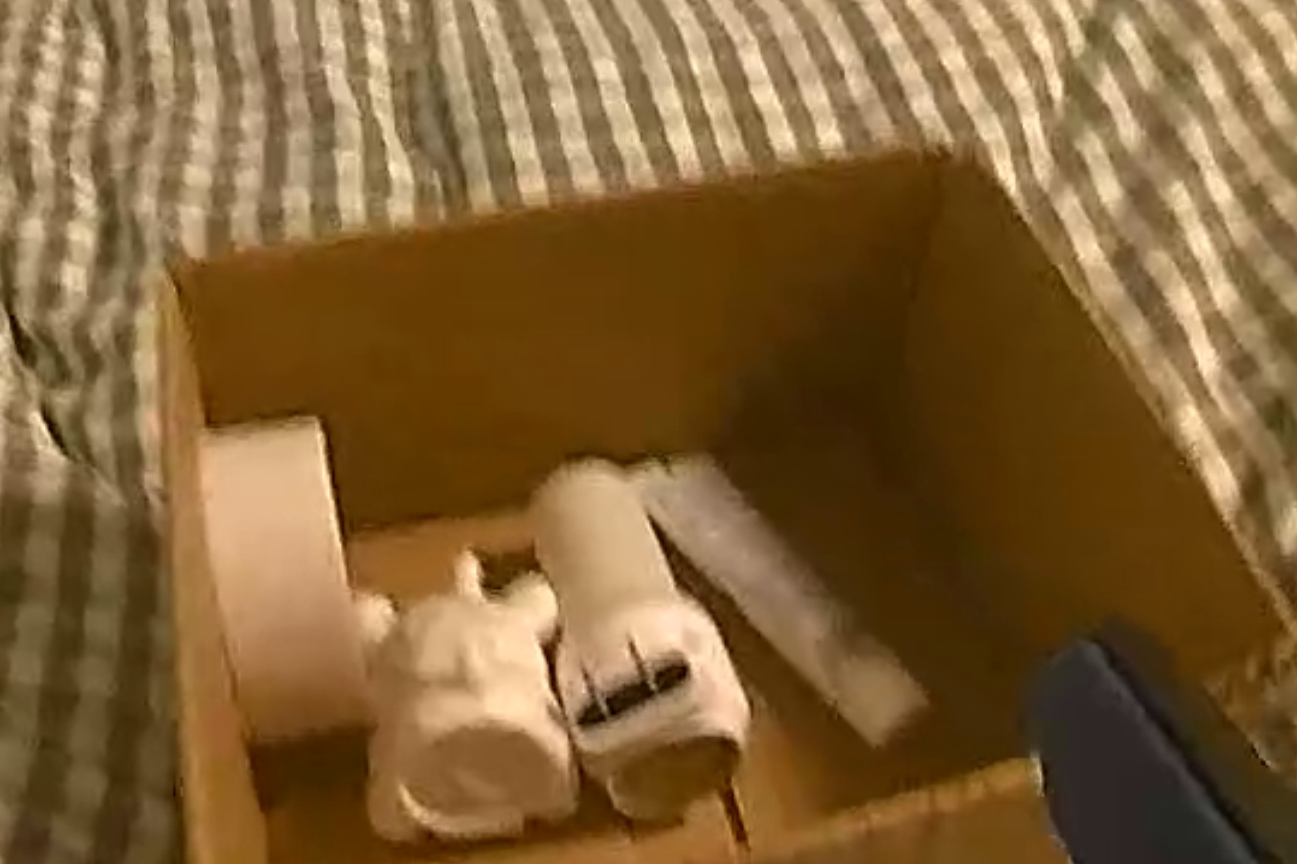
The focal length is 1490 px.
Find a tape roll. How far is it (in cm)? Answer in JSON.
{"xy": [270, 513], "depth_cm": 33.3}
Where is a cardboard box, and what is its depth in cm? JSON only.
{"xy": [872, 340], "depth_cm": 42.5}
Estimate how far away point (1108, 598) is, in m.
0.320
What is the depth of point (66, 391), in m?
0.468
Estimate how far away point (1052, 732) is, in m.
0.106
